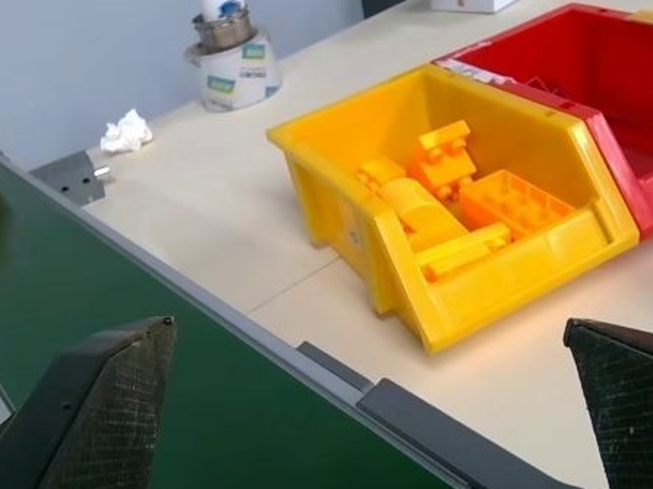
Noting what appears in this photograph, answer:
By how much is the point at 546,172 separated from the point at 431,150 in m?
0.075

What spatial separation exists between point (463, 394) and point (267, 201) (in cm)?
24.8

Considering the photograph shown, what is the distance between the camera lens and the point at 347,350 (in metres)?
0.299

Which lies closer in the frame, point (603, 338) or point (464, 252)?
point (603, 338)

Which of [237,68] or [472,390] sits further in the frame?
[237,68]

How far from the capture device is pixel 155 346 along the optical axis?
0.096m

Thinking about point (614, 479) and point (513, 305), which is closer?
point (614, 479)

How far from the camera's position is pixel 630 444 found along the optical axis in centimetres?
8.4

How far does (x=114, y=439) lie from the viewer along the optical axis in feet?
0.243

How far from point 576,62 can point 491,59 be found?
66 millimetres

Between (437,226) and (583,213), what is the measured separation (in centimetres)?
7.0

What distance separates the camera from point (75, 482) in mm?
63

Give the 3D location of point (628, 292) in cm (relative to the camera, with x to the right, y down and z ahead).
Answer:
(14.8, 2.4, 28.4)

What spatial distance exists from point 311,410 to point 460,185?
0.738ft

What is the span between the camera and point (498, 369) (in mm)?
263

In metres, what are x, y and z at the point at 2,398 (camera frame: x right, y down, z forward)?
(-0.125, 0.060, 0.216)

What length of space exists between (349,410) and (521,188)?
19.0 cm

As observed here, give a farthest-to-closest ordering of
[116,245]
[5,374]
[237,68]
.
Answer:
[237,68] > [116,245] > [5,374]

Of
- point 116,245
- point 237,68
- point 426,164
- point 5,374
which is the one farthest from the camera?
point 237,68

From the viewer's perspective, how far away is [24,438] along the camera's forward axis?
0.202 ft

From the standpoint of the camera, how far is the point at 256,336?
0.216 meters

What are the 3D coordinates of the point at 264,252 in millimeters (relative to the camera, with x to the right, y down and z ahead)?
(-43, 6, 397)

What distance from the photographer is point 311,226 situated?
0.372 m
